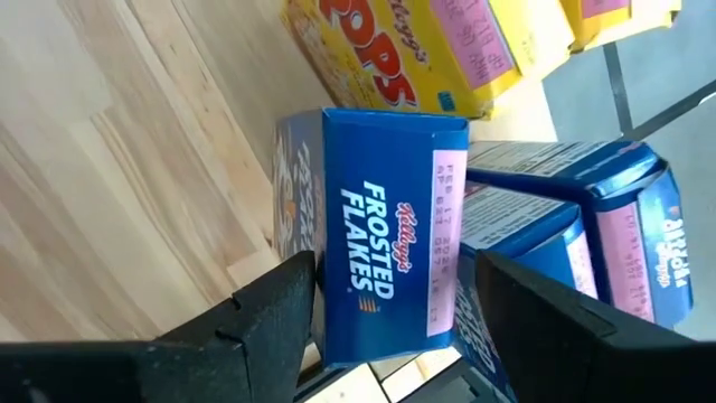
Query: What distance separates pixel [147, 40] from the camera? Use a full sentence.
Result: Relative to the camera, pixel [147, 40] sits at a depth of 29.7cm.
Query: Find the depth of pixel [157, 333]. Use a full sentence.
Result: In camera coordinates, pixel [157, 333] has a depth of 33.8cm.
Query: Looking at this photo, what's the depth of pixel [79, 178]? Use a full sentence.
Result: Pixel [79, 178] appears at a camera distance of 29.7cm.
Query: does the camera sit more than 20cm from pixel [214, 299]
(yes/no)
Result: Yes.
